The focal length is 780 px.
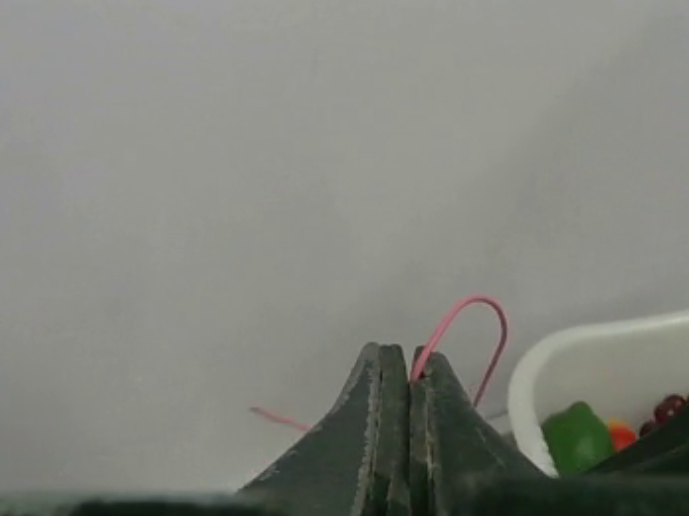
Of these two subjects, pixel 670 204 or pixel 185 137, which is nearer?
pixel 185 137

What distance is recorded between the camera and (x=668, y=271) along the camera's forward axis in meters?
0.70

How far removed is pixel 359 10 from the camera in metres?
0.44

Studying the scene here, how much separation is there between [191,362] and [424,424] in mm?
473

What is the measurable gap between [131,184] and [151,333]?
11.7 centimetres

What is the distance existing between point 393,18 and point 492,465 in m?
0.40

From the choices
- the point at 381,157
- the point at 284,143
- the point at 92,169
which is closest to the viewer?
the point at 92,169

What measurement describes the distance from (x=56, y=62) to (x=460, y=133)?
248mm

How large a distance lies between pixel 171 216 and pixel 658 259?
1.445 feet

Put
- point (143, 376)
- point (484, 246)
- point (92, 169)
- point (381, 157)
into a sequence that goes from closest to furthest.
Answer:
point (92, 169) → point (381, 157) → point (143, 376) → point (484, 246)

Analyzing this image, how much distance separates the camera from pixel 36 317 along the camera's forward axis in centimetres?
49.0

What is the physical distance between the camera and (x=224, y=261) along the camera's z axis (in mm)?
514

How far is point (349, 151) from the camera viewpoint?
0.49 meters

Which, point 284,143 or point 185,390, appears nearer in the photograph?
point 284,143

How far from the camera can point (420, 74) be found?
0.48 metres

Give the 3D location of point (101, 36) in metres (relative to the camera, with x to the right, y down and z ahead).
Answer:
(-0.120, -0.111, 0.401)

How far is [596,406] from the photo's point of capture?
622 millimetres

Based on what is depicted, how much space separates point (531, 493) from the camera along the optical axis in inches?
1.36

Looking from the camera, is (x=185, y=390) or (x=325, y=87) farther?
(x=185, y=390)

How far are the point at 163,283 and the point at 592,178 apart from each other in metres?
0.33

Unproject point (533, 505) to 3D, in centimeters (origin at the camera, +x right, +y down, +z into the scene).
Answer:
(0.8, 1.1, 3.3)

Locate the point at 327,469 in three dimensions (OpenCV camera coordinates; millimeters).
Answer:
(-2, 24, 87)

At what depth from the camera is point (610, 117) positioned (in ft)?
1.82
